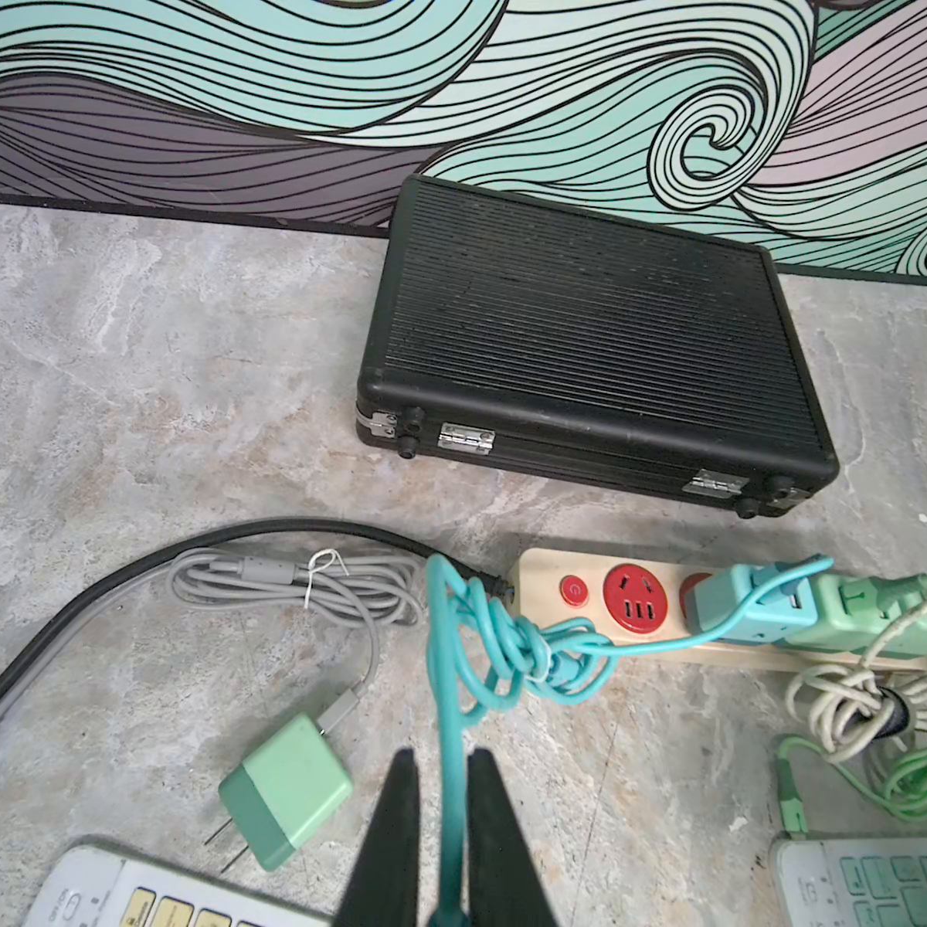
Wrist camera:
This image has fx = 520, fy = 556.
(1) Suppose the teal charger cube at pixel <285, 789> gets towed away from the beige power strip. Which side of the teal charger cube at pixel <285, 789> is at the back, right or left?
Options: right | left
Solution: right
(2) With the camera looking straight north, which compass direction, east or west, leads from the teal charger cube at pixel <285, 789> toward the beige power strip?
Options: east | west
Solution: east
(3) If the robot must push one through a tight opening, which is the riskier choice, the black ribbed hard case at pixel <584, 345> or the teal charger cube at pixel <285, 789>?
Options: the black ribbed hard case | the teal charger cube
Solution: the black ribbed hard case
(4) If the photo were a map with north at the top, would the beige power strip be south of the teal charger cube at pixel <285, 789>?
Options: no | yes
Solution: no
